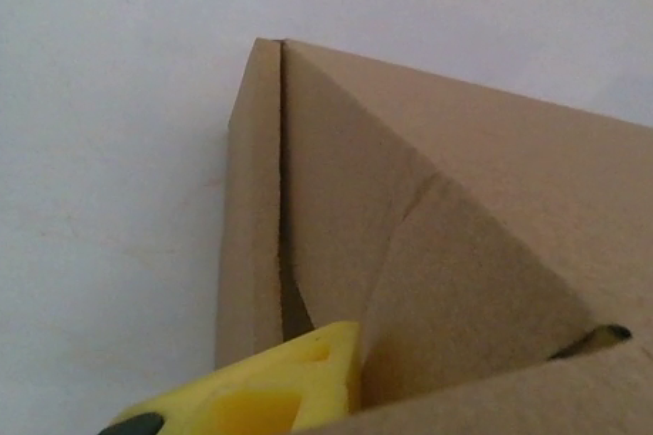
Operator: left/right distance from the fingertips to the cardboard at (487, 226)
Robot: right by 0.012 m
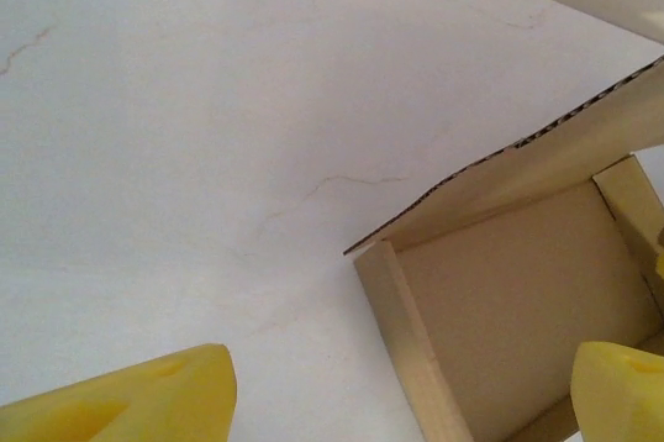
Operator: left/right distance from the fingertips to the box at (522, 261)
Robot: right by 0.104 m
